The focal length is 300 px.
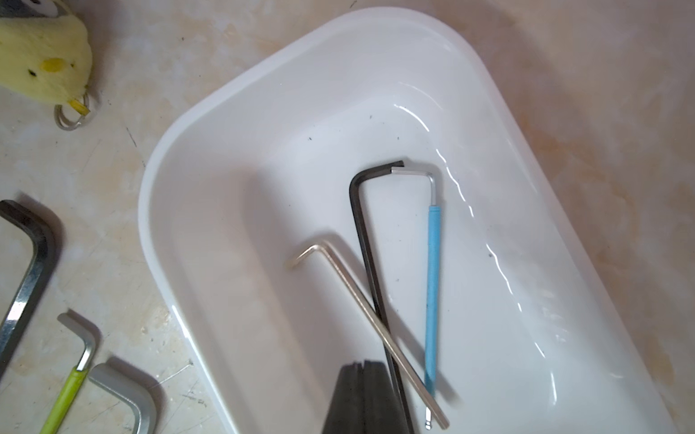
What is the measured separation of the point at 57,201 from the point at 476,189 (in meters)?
0.278

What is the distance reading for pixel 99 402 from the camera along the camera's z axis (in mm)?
211

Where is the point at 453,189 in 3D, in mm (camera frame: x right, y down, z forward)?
(66, -16, 186)

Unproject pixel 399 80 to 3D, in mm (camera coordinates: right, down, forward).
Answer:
(29, -68, 161)

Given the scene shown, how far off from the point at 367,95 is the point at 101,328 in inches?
9.00

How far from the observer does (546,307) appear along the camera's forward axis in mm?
163

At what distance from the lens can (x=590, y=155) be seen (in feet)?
0.594

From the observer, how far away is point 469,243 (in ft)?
0.612

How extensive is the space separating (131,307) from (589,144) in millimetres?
312

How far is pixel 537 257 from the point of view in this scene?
150mm

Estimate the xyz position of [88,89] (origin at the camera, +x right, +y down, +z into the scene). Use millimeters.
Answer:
(-177, -81, 213)

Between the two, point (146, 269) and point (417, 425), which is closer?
point (417, 425)

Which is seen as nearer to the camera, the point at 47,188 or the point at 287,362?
the point at 287,362

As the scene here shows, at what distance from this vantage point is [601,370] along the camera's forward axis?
14.3cm

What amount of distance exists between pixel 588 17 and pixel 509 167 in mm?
130

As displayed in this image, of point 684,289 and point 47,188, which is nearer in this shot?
point 684,289

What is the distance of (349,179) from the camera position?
197 mm

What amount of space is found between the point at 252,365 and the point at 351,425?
10.1cm

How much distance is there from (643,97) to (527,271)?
12.7cm

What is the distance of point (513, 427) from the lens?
179mm

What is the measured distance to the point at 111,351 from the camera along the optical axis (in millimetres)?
210

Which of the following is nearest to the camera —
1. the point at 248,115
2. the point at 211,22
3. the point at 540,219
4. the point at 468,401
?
the point at 540,219

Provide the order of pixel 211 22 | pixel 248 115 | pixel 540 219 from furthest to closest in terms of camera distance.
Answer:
1. pixel 211 22
2. pixel 248 115
3. pixel 540 219
